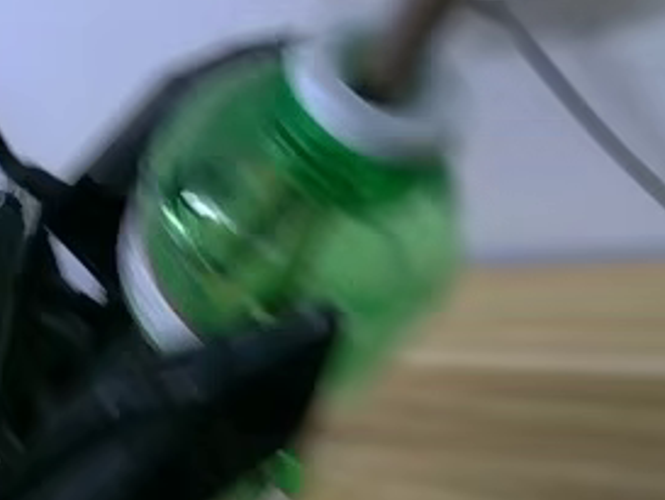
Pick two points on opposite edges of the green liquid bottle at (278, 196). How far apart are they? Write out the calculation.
Physical size ≈ 4.5 cm
Edges: (147, 161), (455, 244)
Size in pixels = √((455 - 147)² + (244 - 161)²) = 319 px
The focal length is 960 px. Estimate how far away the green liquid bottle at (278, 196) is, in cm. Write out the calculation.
Distance = focal length × physical size / size in pixels = 960 × 4.5 / 319 = 13.5 cm
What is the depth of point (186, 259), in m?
0.126
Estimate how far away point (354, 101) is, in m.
0.121
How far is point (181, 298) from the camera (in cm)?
12.7
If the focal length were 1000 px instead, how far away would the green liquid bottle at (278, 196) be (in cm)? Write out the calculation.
Distance = focal length × physical size / size in pixels = 1000 × 4.5 / 319 = 14.1 cm
